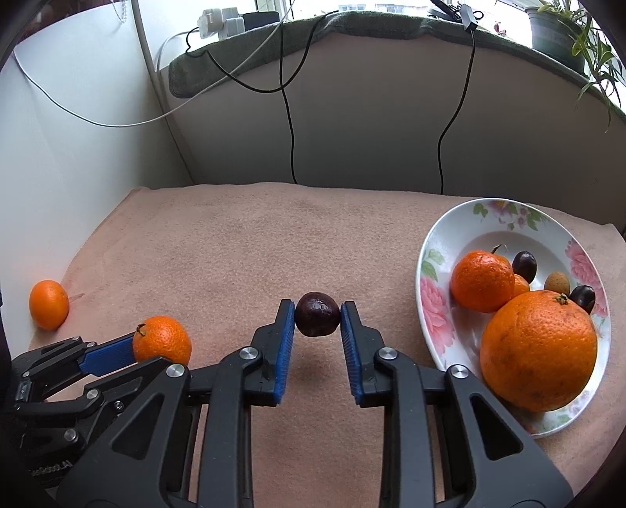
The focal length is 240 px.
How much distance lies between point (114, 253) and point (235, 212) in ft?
0.588

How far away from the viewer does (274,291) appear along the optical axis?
16.9 cm

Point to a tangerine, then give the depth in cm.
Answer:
(481, 279), 10.6 cm

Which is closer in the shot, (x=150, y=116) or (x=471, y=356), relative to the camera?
(x=471, y=356)

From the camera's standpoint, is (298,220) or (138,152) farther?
(138,152)

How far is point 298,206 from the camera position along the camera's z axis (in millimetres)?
229

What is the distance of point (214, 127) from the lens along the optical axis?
0.368 m

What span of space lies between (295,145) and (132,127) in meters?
0.307

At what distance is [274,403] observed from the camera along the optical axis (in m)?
0.065

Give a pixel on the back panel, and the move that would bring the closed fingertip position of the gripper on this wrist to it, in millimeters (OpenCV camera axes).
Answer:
(351,128), offset (53, -208, 189)

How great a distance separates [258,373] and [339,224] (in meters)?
0.153

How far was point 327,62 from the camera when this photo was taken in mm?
254

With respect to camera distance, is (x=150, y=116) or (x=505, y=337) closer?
(x=505, y=337)

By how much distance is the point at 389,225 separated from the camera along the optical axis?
198 millimetres

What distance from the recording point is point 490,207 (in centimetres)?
15.4

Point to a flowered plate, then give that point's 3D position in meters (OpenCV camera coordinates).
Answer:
(430, 312), at (0.061, 0.035, 0.113)

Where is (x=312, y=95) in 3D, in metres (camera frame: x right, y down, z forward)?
(-0.003, -0.214, 0.293)

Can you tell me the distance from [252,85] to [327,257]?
0.972 feet

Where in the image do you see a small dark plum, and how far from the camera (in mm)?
(316, 318), 112 mm

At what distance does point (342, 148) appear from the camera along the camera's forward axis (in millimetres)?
344

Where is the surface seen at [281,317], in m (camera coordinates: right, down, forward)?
(-0.015, 0.031, 0.103)
